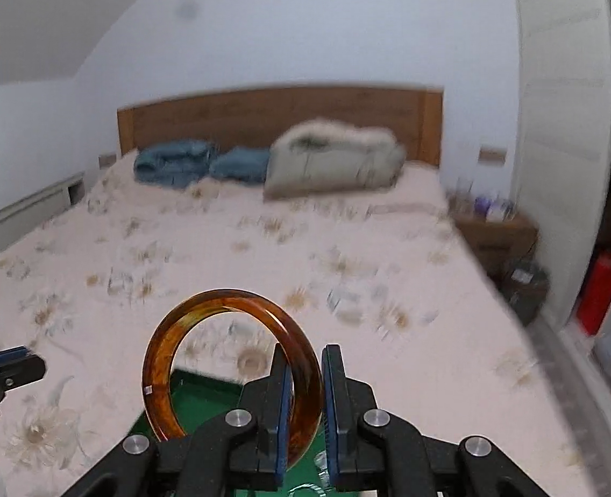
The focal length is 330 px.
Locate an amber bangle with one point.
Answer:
[170, 341]

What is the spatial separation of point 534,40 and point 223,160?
1.696 meters

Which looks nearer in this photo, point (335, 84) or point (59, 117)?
point (335, 84)

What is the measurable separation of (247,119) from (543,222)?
5.191ft

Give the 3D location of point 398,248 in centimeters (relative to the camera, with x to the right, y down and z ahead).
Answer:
(25.8, -0.1, 90.1)

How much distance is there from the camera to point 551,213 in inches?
48.09

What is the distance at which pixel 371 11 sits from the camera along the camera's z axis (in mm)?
1358

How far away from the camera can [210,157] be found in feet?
4.735

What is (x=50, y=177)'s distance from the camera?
166.7cm

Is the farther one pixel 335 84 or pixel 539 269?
pixel 335 84

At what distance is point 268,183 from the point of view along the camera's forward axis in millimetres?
1269

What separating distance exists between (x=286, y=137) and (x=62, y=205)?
64.48 inches

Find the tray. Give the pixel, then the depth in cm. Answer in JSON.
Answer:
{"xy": [192, 395], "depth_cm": 44.3}

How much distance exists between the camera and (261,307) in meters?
0.121

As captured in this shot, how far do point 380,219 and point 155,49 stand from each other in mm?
1636

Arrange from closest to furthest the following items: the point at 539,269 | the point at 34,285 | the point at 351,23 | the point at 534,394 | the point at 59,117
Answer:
1. the point at 534,394
2. the point at 34,285
3. the point at 539,269
4. the point at 351,23
5. the point at 59,117

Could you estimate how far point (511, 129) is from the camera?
1.486 meters

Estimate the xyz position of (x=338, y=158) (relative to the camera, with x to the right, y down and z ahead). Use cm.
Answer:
(12.5, -34.5, 123.0)

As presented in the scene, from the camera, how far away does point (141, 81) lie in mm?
1648
